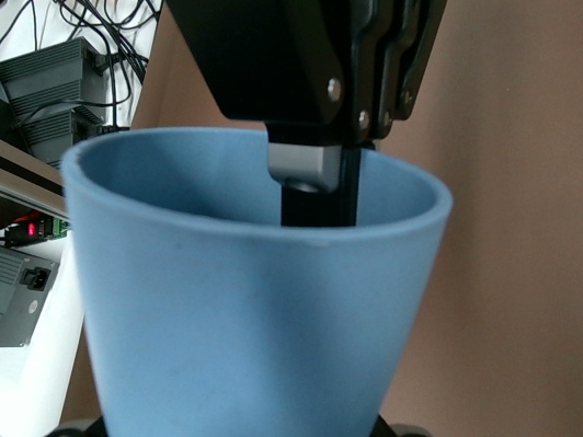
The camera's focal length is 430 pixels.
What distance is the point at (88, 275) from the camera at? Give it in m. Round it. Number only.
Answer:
0.08
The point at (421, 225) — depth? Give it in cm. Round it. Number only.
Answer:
8
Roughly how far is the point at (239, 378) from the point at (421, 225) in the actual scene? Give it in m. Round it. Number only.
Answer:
0.04
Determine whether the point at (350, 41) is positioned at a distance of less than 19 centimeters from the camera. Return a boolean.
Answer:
true
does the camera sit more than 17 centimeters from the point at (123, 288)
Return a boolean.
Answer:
false
